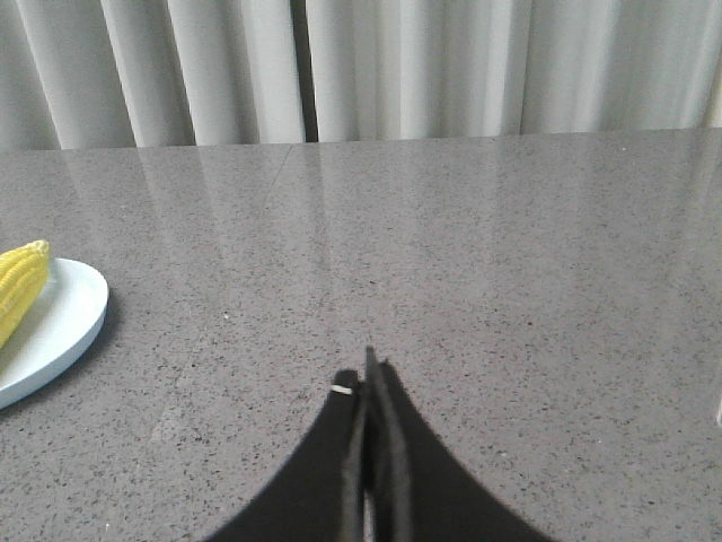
Query: What's the distance from my viewpoint to pixel <681, 320> (centimetres)? Roughly is fine.
Result: I'd estimate 39 cm.
Query: Which one's further back, pixel <433, 328> or pixel <135, 97>?
Result: Pixel <135, 97> is the more distant one.
Query: I want to know how far pixel <35, 484> is from the camera. Answer in centimetres. Roughly is fine.
Result: It's 30 cm away.
Query: camera to pixel <591, 449> distance pls
Answer in centimetres. Roughly is fine.
Result: 30 cm from the camera.
Query: What's the range from the camera to pixel <670, 498> (centimetres)? Roughly is fine.
Result: It's 27 cm away.
